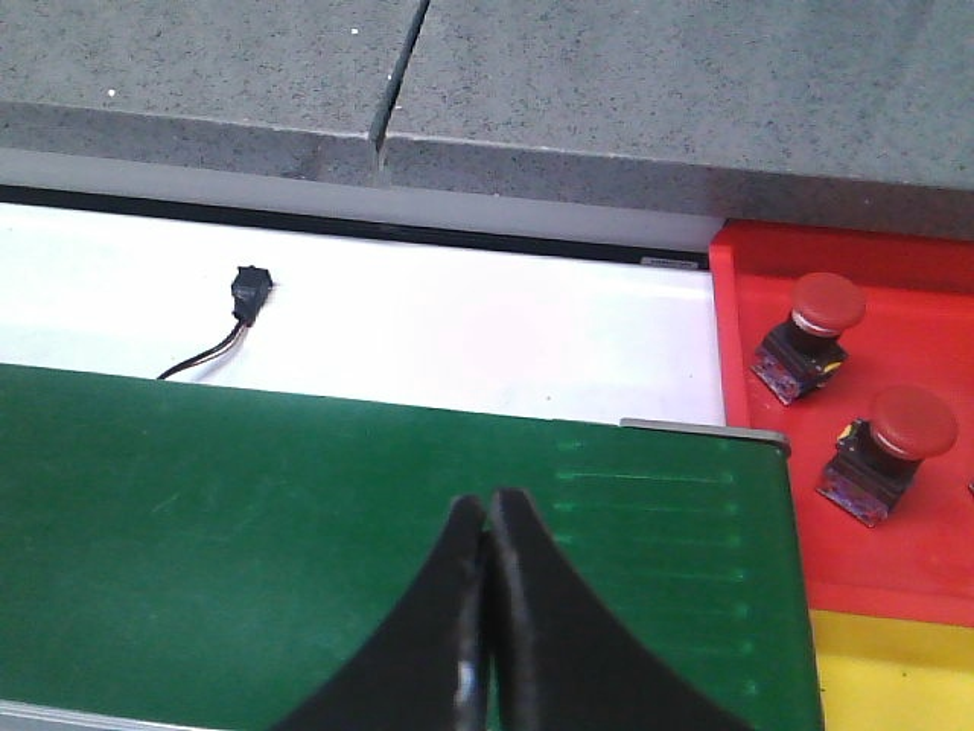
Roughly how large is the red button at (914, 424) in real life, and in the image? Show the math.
Physical size ≈ 3.5 cm
Edges: (914, 387), (914, 459)
Size in the image = 459 − 387 = 72 px
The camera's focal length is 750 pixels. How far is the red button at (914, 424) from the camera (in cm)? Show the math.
Distance from the camera = focal length × physical size / size in the image = 750 × 3.5 / 72 = 36.5 cm
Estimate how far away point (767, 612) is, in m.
0.304
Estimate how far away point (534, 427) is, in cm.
35.3
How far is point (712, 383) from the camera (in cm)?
45.4
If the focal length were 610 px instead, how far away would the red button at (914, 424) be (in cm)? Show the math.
Distance from the camera = focal length × physical size / size in the image = 610 × 3.5 / 72 = 29.7 cm
